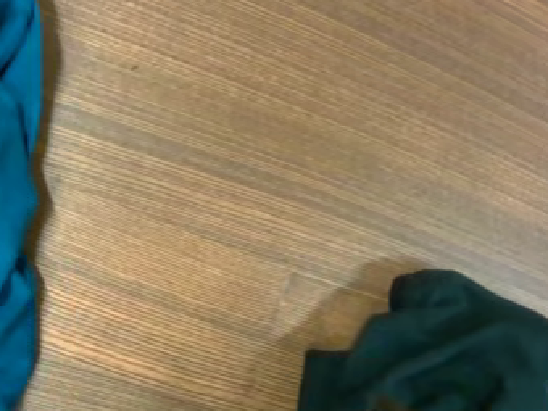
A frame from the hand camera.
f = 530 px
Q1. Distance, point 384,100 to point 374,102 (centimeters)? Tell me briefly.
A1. The 3D distance between point 384,100 and point 374,102 comes to 0.8 cm.

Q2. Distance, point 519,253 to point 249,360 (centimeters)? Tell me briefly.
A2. The 3D distance between point 519,253 and point 249,360 comes to 23.2 cm.

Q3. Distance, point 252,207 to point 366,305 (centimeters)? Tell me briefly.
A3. The 3D distance between point 252,207 and point 366,305 comes to 10.8 cm.

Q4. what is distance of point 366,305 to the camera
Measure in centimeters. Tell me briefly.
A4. The depth of point 366,305 is 38.0 cm.

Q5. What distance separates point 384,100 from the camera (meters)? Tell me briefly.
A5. In this image, the depth of point 384,100 is roughly 0.406 m.

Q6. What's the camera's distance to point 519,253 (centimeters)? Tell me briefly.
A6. Relative to the camera, point 519,253 sits at a depth of 43.6 cm.

